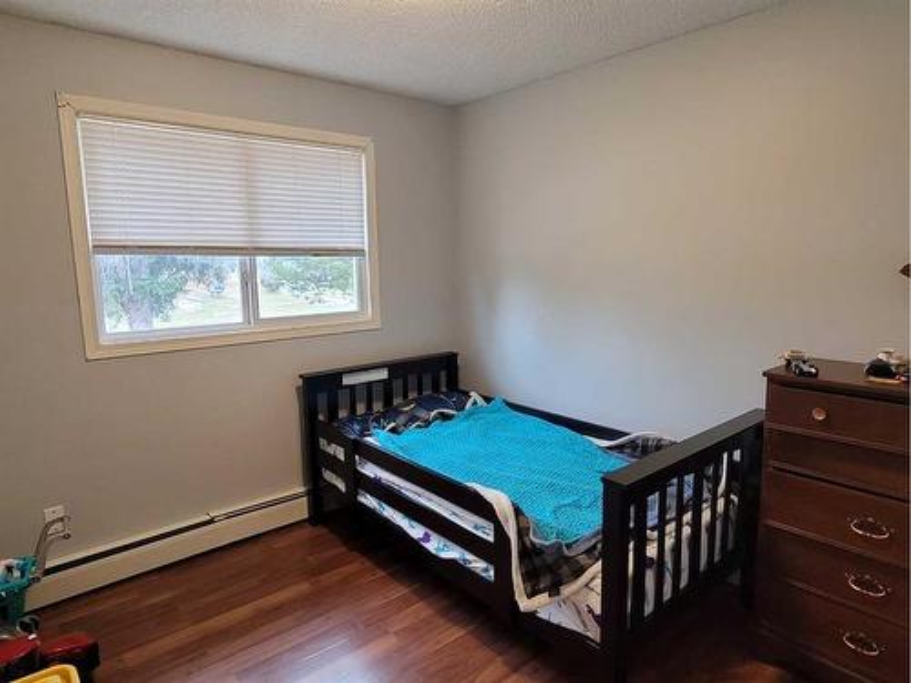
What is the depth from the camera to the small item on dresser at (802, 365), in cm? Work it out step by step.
Edge pixels: (783, 366), (817, 366)
Physical span across the line of sight ≈ 10.5 cm
Apparent span = 817 - 783 = 34 px
Focal length ≈ 550 px
Depth = focal length · physical span / apparent span = 550 · 10.5 / 34 = 169.9 cm
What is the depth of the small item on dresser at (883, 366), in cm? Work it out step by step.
Edge pixels: (864, 367), (908, 367)
Physical span across the line of sight ≈ 12.7 cm
Apparent span = 908 - 864 = 44 px
Depth = focal length · physical span / apparent span = 550 · 12.7 / 44 = 158.8 cm
